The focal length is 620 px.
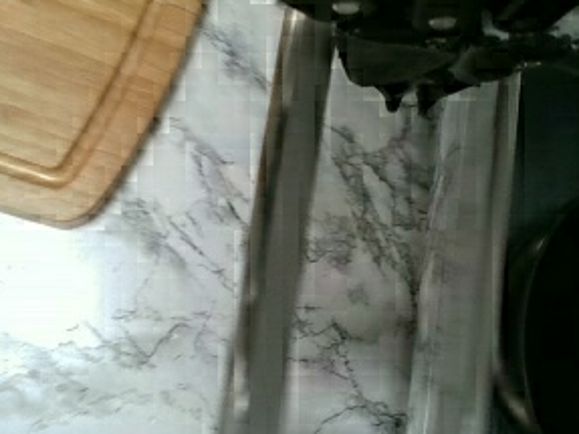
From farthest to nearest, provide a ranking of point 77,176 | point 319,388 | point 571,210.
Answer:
point 319,388 > point 77,176 > point 571,210

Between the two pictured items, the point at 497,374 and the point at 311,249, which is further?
the point at 311,249

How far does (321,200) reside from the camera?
34.1cm

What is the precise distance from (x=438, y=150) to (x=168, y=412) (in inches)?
7.90

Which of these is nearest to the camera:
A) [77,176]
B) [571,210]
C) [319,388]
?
[571,210]

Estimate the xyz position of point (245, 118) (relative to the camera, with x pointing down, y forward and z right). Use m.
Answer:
(-0.055, 0.344, -0.025)

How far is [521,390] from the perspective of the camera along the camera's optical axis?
256 millimetres

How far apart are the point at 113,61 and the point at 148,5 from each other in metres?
0.036

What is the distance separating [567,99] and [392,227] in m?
0.128

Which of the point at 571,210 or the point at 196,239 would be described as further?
the point at 196,239

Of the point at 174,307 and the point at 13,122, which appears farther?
the point at 174,307

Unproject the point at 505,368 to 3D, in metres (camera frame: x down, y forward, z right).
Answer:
(0.067, 0.275, 0.095)

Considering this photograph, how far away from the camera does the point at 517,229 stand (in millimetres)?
332

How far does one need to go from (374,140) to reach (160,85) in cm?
12.2

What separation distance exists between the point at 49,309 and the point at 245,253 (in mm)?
99

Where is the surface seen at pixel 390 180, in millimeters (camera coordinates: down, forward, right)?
(-21, 352, 57)

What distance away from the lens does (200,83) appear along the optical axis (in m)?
0.340

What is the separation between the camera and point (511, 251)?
12.17 inches

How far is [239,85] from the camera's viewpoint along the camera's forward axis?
34.6 cm

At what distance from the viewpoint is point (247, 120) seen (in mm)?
344

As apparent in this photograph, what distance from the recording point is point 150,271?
0.316 m

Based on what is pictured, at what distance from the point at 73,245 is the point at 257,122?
11.6 centimetres

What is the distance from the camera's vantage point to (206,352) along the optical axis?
1.041 ft
